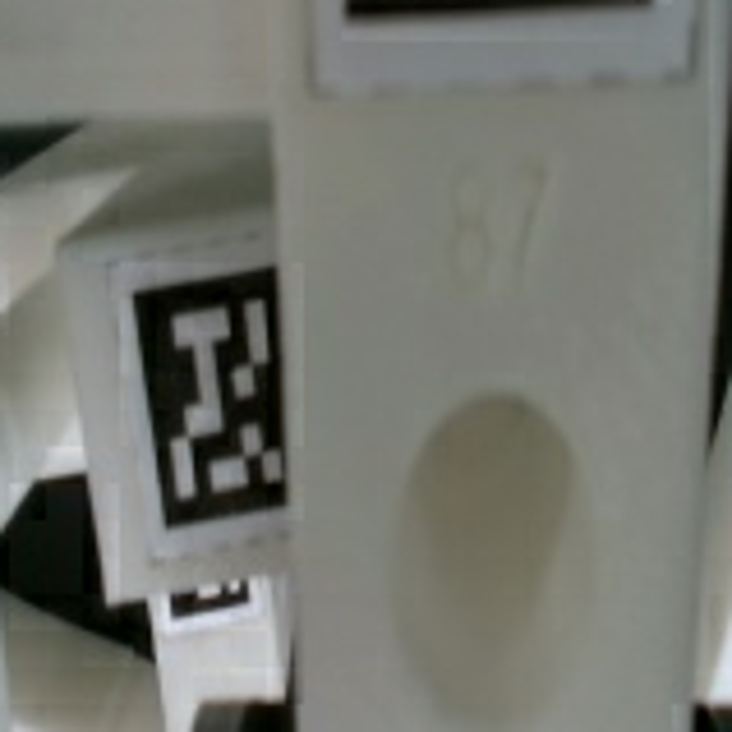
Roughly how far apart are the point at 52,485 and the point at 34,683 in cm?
3.1

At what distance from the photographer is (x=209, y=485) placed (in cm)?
10.2

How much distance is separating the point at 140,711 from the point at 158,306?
0.133 metres

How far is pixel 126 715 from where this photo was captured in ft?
0.689

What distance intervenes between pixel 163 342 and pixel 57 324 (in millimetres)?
29

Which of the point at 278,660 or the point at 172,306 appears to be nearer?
the point at 172,306

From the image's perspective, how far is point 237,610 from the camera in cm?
18.5

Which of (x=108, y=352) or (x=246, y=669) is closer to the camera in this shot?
(x=108, y=352)

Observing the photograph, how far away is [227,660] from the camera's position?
7.36 inches

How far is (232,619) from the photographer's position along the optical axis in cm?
18.5

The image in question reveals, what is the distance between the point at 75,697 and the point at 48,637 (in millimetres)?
17

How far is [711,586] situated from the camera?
0.190 meters

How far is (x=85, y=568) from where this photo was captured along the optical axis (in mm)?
223

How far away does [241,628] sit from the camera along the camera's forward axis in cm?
18.6

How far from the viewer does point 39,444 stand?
11.2cm

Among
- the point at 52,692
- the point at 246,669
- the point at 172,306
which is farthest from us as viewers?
the point at 52,692

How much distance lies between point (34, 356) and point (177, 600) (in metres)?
0.078

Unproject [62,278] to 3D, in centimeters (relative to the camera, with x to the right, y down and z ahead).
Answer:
(-4.0, -0.6, 9.9)

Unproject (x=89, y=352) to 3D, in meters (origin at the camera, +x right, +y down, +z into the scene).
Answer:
(-0.037, -0.001, 0.100)

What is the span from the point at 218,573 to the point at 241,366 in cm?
1.7

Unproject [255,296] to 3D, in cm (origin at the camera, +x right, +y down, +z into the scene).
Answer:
(-1.4, -0.5, 9.7)

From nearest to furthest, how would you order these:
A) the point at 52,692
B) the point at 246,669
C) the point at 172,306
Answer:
the point at 172,306 < the point at 246,669 < the point at 52,692

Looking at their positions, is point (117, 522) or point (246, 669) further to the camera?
point (246, 669)
